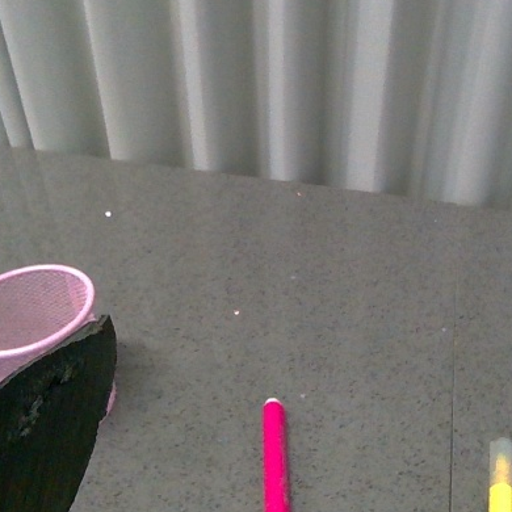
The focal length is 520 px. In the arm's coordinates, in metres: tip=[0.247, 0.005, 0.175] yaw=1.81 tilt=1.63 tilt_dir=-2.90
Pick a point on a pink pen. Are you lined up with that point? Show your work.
Pink pen: at (276, 466)
Where the gripper would land, going straight down: below the picture
Gap right in the picture ≈ -0.021 m
Gap up in the picture ≈ 0.153 m
Picture right, in the arm's axes = (cos(yaw), sin(yaw)) = (cos(1.81), sin(1.81)) = (-0.237, 0.972)
Picture up, in the arm's axes = (-sin(yaw), cos(yaw)) = (-0.972, -0.237)
Move = gap right × picture right + gap up × picture up = -0.021 × (-0.237, 0.972) + 0.153 × (-0.972, -0.237) = (-0.144, -0.057) m
New position = tip + move = (0.247, 0.005) + (-0.144, -0.057) = (0.103, -0.052) m
Distance to move = √((-0.144)² + (-0.057)²) = 0.155 m
Lined up (within 0.02 m)? 0.155 ≥ 0.02, so no
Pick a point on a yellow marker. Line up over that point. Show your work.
Yellow marker: at (500, 491)
Where the gripper would land, going straight down: below the picture
Gap right in the picture ≈ 0.118 m
Gap up in the picture ≈ 0.135 m
Picture right, in the arm's axes = (cos(yaw), sin(yaw)) = (cos(1.81), sin(1.81)) = (-0.237, 0.972)
Picture up, in the arm's axes = (-sin(yaw), cos(yaw)) = (-0.972, -0.237)
Move = gap right × picture right + gap up × picture up = 0.118 × (-0.237, 0.972) + 0.135 × (-0.972, -0.237) = (-0.159, 0.083) m
New position = tip + move = (0.247, 0.005) + (-0.159, 0.083) = (0.088, 0.088) m
Distance to move = √((-0.159)² + 0.083²) = 0.179 m
Lined up to begin with (within 0.02 m)? 0.179 ≥ 0.02, so no
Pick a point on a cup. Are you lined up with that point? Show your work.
Cup: at (20, 320)
Where the gripper would land, going straight down: below the picture
Gap right in the picture ≈ -0.209 m
Gap up in the picture ≈ 0.231 m
Picture right, in the arm's axes = (cos(yaw), sin(yaw)) = (cos(1.81), sin(1.81)) = (-0.237, 0.972)
Picture up, in the arm's axes = (-sin(yaw), cos(yaw)) = (-0.972, -0.237)
Move = gap right × picture right + gap up × picture up = -0.209 × (-0.237, 0.972) + 0.231 × (-0.972, -0.237) = (-0.175, -0.258) m
New position = tip + move = (0.247, 0.005) + (-0.175, -0.258) = (0.072, -0.253) m
Distance to move = √((-0.175)² + (-0.258)²) = 0.312 m
Lined up (within 0.02 m)? 0.312 ≥ 0.02, so no
